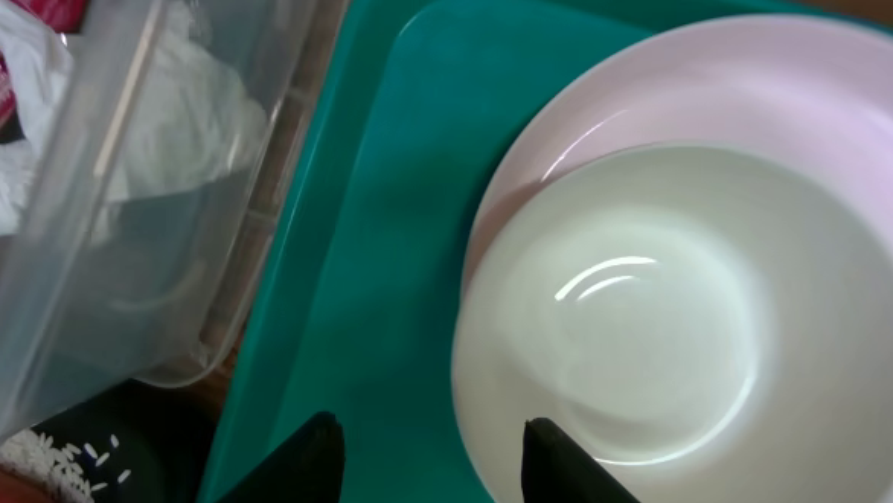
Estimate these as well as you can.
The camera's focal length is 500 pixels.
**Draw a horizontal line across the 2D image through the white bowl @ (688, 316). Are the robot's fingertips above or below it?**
below

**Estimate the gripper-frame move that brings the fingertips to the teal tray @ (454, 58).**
right by 8 millimeters / up by 60 millimeters / forward by 127 millimeters

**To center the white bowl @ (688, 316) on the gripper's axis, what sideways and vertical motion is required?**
right by 90 millimeters / down by 21 millimeters

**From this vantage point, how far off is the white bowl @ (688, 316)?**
174 millimeters

